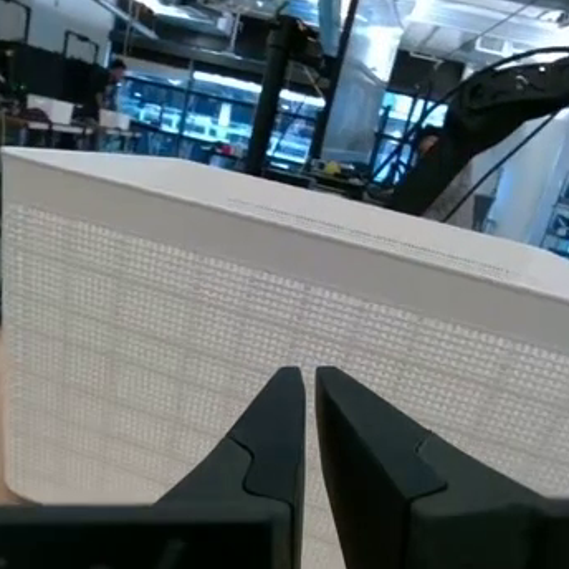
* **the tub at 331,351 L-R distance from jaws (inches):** 1.0 to the right
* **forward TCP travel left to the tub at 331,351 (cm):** 11.6
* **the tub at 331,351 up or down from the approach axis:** down
